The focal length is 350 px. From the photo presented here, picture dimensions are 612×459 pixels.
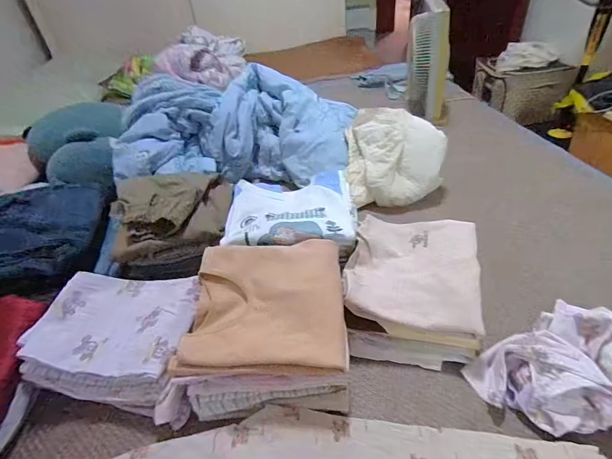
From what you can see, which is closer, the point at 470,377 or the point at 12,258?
the point at 470,377

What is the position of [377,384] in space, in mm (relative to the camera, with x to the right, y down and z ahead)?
(111, 238, 536)

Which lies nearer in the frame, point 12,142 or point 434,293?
point 434,293

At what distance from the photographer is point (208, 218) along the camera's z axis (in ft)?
2.634

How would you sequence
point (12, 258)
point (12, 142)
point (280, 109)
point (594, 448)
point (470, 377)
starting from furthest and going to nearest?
1. point (12, 142)
2. point (280, 109)
3. point (12, 258)
4. point (470, 377)
5. point (594, 448)

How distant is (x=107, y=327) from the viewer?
23.77 inches

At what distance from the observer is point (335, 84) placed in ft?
5.503

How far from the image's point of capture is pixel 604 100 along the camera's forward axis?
60.27 inches

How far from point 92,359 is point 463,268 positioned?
1.982ft

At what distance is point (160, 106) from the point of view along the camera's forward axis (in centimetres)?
102.2

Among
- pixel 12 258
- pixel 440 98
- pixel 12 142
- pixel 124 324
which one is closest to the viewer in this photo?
pixel 124 324

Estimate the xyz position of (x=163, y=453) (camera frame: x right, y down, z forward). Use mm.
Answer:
(-191, 303, 497)

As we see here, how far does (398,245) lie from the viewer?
66.2 cm

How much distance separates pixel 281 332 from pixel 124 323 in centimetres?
26.5

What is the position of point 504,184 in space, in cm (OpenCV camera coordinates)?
(63.0, -14.3, 107.0)

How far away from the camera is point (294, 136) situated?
980 mm

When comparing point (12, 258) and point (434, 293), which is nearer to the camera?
point (434, 293)

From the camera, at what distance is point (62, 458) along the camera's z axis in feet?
1.777

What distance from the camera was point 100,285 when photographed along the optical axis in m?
0.643

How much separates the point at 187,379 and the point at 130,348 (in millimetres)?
111

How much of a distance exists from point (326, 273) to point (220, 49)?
6.080 ft

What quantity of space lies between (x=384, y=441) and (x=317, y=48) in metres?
1.988

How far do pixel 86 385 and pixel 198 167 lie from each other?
23.87 inches
